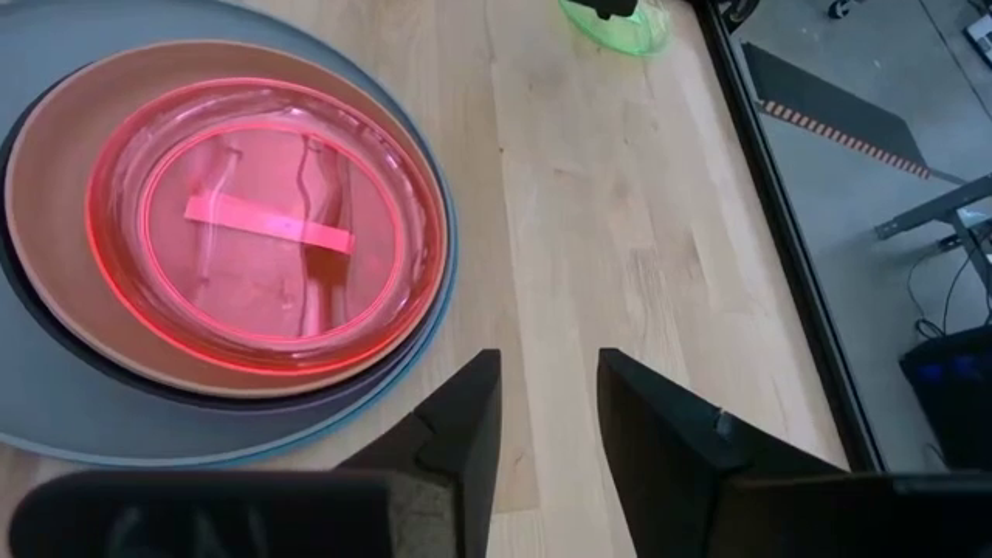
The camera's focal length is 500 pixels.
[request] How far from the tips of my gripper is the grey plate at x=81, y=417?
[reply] ~21.4 cm
